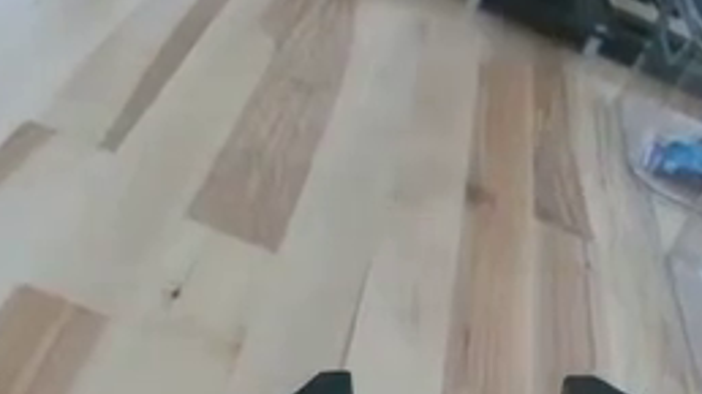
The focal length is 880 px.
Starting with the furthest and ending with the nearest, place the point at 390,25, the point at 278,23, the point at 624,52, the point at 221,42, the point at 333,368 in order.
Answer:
the point at 624,52 → the point at 390,25 → the point at 278,23 → the point at 221,42 → the point at 333,368

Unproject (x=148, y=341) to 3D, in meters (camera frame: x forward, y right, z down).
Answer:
(0.347, -0.080, 0.057)

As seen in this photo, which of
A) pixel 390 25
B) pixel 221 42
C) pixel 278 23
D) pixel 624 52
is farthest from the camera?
pixel 624 52

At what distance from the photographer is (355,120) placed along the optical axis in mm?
535

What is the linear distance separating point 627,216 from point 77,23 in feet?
1.16

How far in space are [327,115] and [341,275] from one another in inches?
5.49

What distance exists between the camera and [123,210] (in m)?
0.40

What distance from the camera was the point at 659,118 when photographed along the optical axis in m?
0.69

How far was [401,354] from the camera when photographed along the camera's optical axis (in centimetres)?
39.1

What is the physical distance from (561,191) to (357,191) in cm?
15.1

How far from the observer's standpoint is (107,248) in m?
0.38

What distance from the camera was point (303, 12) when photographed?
2.060 ft

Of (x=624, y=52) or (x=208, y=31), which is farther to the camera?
(x=624, y=52)

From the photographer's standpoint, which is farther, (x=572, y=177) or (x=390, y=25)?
(x=390, y=25)

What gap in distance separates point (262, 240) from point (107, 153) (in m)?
0.09

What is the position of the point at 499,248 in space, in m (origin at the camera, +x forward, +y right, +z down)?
(0.484, 0.082, 0.029)

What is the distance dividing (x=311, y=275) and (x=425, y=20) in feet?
1.10

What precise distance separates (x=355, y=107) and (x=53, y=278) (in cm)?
24.5

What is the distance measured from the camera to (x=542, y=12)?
0.75 m

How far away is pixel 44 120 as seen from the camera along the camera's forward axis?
1.419ft

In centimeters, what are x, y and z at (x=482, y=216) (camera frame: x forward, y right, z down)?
(50.3, 7.6, 1.1)

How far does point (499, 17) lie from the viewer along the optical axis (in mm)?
745
